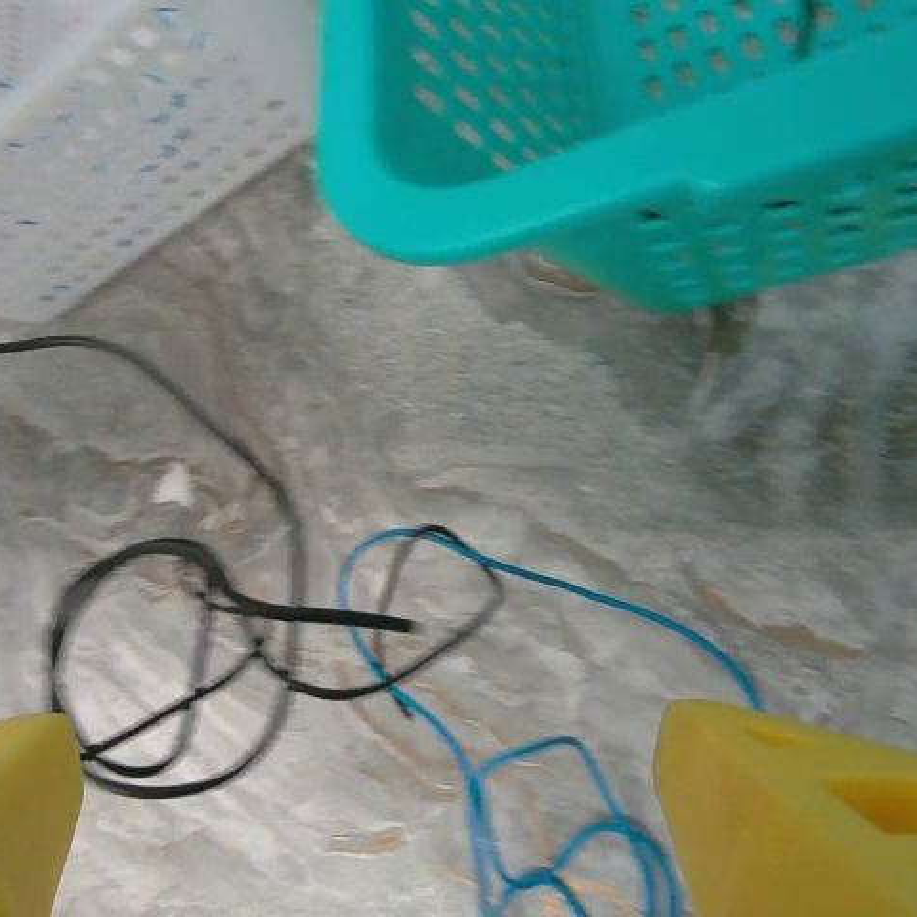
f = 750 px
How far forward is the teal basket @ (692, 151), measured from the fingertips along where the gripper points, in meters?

About 0.038 m, forward only.

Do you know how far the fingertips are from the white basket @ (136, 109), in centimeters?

I'd put it at 23.4 cm.

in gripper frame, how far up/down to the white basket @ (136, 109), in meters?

Go 0.072 m up.

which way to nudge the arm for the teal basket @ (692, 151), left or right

The teal basket @ (692, 151)? right.

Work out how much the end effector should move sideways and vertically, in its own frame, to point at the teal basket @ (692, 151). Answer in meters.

Move 0.044 m right and 0.067 m up.

